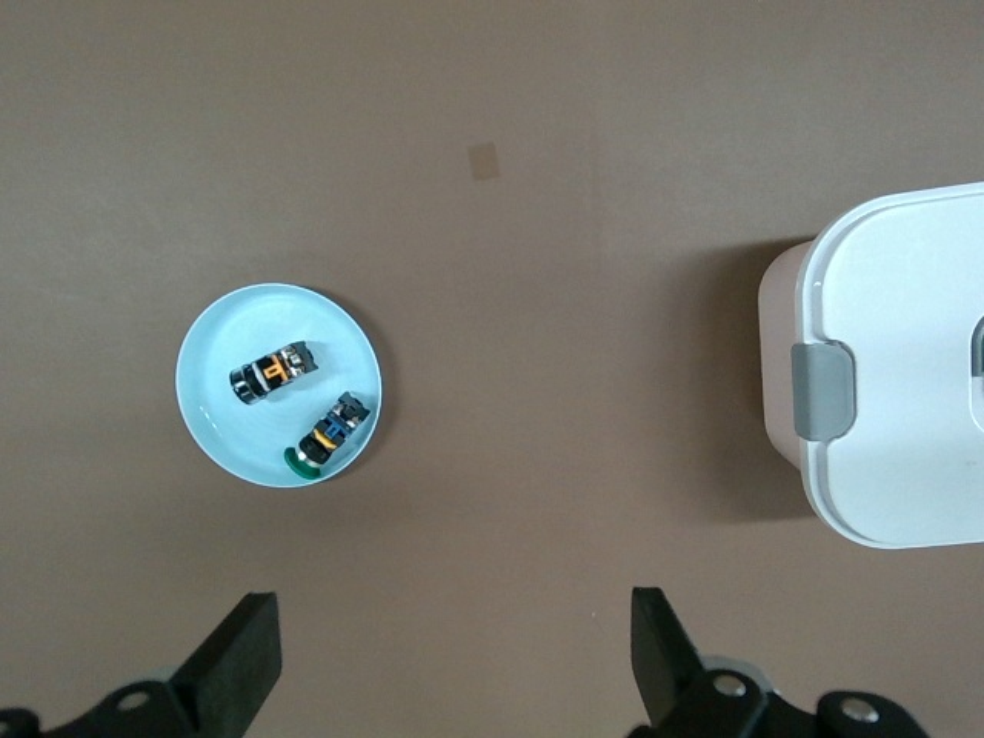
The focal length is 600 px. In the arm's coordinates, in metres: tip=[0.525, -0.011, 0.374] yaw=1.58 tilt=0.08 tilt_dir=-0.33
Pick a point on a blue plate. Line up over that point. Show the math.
Blue plate: at (254, 322)
Where the gripper would land: (497, 374)
Gap right in the picture ≈ -0.220 m
Gap up in the picture ≈ 0.053 m
Picture right, in the arm's axes = (cos(yaw), sin(yaw)) = (cos(1.58), sin(1.58)) = (-0.009, 1.000)
Picture up, in the arm's axes = (-sin(yaw), cos(yaw)) = (-1.000, -0.009)
Move = gap right × picture right + gap up × picture up = -0.220 × (-0.009, 1.000) + 0.053 × (-1.000, -0.009) = (-0.051, -0.220) m
Target = tip + move = (0.525, -0.011) + (-0.051, -0.220) = (0.474, -0.231) m
Length of the move = √((-0.051)² + (-0.220)²) = 0.226 m
Already lined up (within 0.02 m)? 0.226 ≥ 0.02, so no
